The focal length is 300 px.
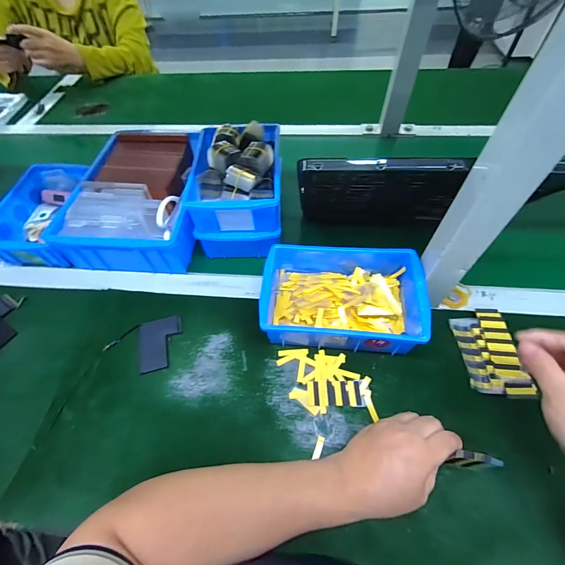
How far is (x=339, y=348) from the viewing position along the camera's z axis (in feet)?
1.309

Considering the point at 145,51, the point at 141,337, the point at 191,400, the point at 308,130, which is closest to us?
the point at 191,400

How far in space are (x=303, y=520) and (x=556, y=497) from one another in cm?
26.6

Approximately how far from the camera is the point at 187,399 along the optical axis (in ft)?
1.205

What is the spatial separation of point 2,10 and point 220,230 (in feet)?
3.832

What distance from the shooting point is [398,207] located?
442mm

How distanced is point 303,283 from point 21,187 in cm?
54.8

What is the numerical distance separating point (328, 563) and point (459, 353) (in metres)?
0.282

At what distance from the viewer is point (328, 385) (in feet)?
1.222

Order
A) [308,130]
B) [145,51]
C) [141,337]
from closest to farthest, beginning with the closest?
1. [141,337]
2. [308,130]
3. [145,51]

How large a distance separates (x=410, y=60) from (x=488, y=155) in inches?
17.08

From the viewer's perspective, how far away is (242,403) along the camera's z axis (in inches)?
14.32

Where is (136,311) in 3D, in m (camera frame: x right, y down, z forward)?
(-0.223, 0.045, 0.442)

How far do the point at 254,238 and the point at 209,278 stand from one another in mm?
104

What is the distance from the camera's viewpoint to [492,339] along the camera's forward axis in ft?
1.262

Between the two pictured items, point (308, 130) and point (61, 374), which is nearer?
point (61, 374)

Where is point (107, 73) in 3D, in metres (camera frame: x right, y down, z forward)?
(-0.535, -0.634, 0.911)

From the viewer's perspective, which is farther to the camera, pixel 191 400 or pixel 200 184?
pixel 200 184

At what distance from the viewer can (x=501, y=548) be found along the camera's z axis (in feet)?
0.929

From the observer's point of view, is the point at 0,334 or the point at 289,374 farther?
the point at 0,334

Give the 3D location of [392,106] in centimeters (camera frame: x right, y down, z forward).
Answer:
(22.9, -36.5, 64.4)

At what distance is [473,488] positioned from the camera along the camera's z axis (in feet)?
1.019

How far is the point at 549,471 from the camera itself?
318 mm
